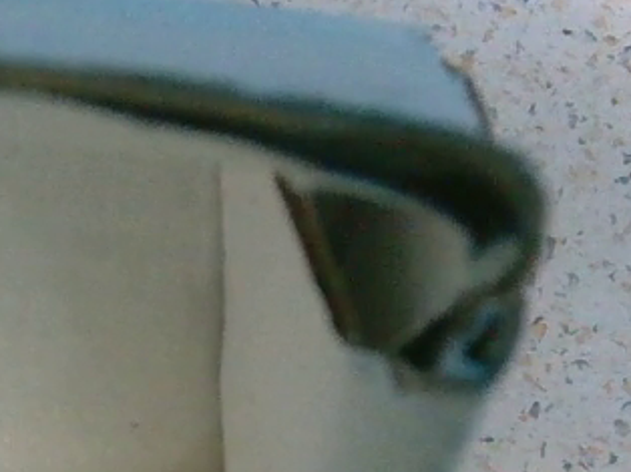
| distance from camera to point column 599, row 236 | 17 cm. |
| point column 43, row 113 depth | 14 cm. |
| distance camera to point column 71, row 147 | 14 cm. |
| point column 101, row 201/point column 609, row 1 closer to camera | Point column 101, row 201. |
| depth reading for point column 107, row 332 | 13 cm. |
